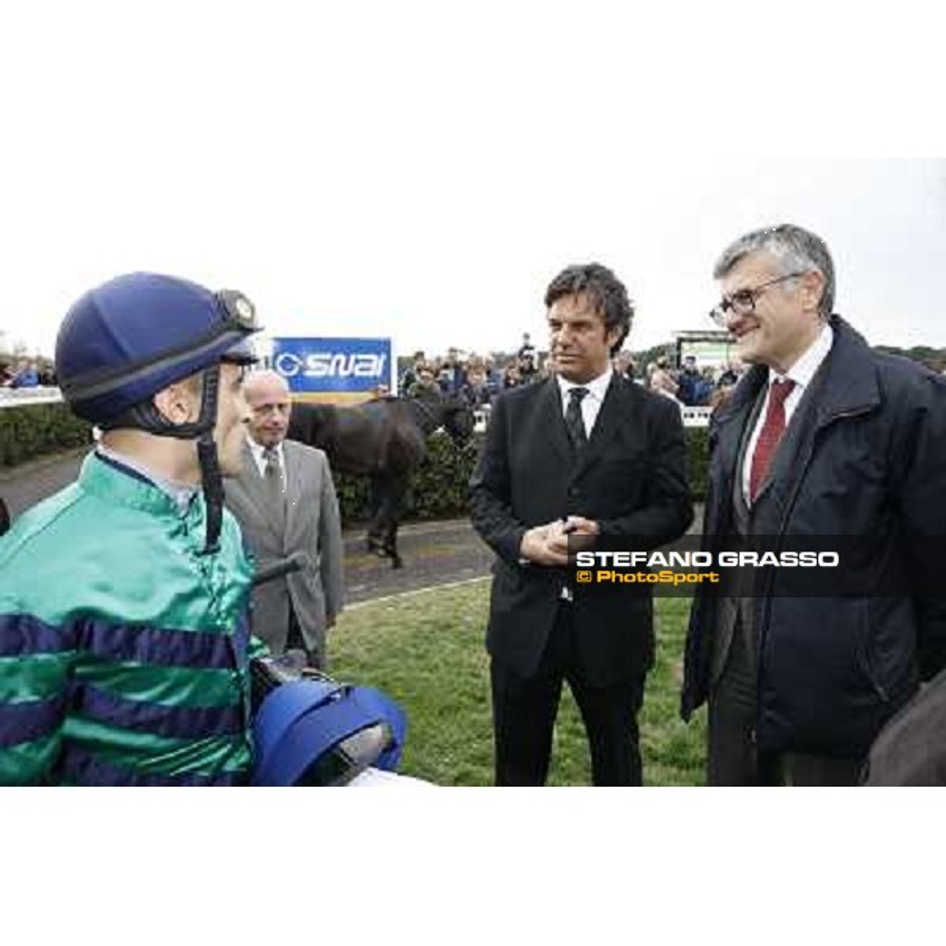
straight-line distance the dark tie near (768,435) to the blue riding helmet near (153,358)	1.10m
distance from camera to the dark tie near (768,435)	2.40m
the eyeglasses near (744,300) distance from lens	2.38m
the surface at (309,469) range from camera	3.04m
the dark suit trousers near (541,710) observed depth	2.77m
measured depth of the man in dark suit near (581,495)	2.65m
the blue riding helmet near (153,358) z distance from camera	1.89m
